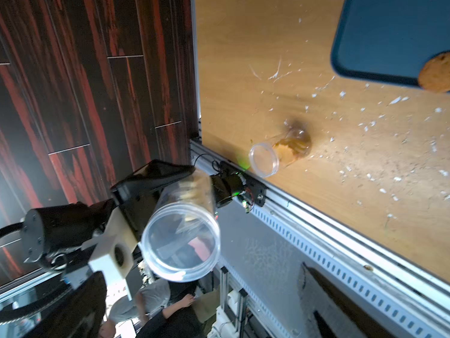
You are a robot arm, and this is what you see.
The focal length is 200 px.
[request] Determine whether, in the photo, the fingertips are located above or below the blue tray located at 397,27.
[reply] below
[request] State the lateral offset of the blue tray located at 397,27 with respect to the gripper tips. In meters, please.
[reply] right: 0.263
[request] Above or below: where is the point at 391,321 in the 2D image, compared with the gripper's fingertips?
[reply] below
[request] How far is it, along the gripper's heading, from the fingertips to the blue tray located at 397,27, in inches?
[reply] 10.2
